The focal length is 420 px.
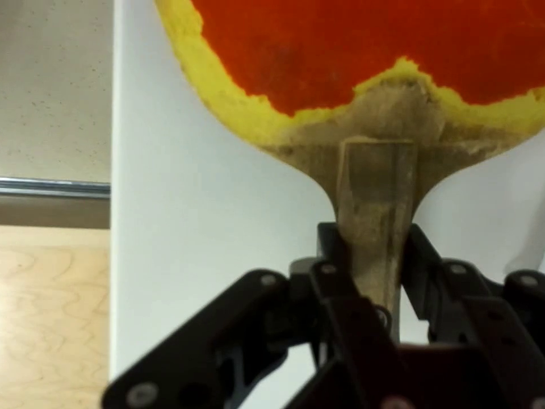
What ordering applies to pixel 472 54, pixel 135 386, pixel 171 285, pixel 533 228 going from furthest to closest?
1. pixel 533 228
2. pixel 171 285
3. pixel 472 54
4. pixel 135 386

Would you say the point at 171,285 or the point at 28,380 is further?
the point at 28,380

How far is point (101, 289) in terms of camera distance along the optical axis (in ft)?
1.185

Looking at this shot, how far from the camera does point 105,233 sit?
25.1 centimetres

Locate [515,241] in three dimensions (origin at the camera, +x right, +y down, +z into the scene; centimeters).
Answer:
(13.1, 2.0, 21.9)

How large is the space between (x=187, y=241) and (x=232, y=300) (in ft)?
0.247

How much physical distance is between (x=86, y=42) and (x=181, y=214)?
36.56 inches

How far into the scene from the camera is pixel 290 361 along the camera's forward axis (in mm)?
214

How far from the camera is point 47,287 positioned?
35.2 cm

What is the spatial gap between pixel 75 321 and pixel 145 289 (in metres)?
0.222

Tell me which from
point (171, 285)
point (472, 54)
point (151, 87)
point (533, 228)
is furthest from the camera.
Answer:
point (533, 228)

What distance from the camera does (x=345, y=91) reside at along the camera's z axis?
11.8 cm

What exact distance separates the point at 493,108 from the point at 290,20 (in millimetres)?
62

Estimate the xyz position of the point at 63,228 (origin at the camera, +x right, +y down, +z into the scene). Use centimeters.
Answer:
(-12.0, 1.4, 24.6)

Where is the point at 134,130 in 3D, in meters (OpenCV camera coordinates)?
(-0.053, -0.028, 0.164)

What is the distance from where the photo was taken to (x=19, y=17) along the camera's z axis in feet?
2.988

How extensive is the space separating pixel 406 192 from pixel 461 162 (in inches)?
0.73

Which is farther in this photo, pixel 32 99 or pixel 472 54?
pixel 32 99

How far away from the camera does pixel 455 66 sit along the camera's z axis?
0.369ft

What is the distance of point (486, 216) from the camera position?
0.210m

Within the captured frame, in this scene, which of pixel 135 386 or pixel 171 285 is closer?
pixel 135 386

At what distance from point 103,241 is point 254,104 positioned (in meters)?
0.169

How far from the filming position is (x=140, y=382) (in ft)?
0.276
